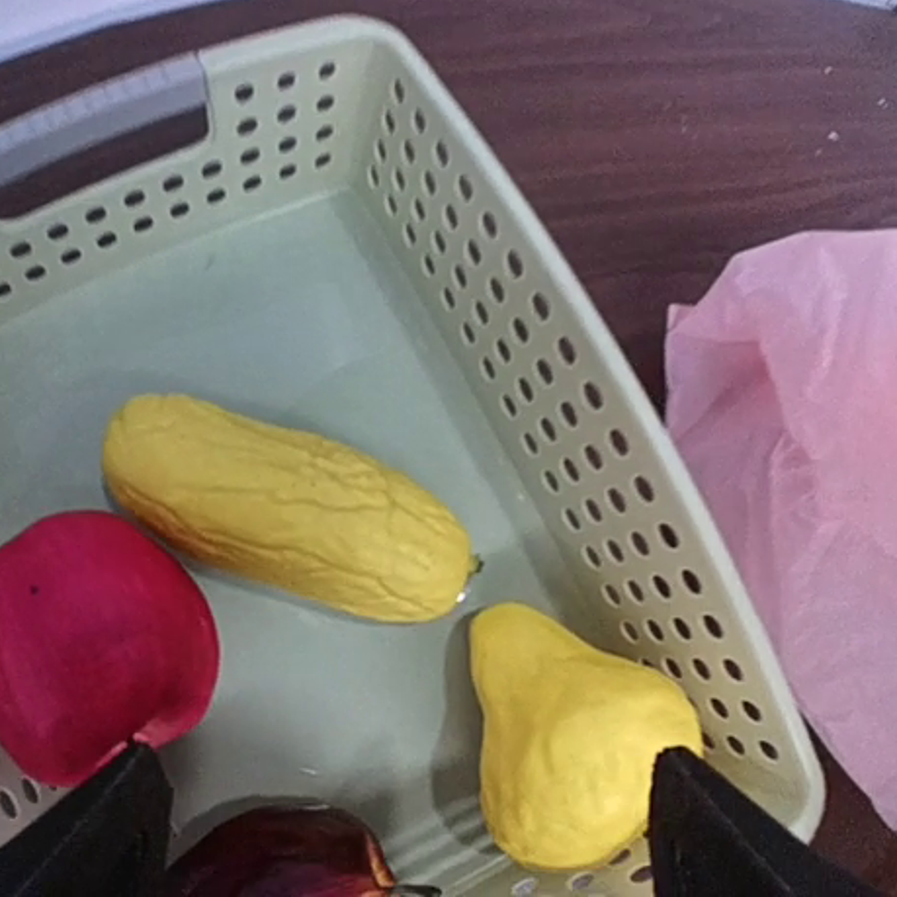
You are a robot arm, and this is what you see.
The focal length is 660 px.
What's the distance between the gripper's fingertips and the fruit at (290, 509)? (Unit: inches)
4.0 inches
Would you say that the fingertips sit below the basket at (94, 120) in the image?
yes
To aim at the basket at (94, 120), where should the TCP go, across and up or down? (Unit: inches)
left 3.7 inches / up 4.2 inches
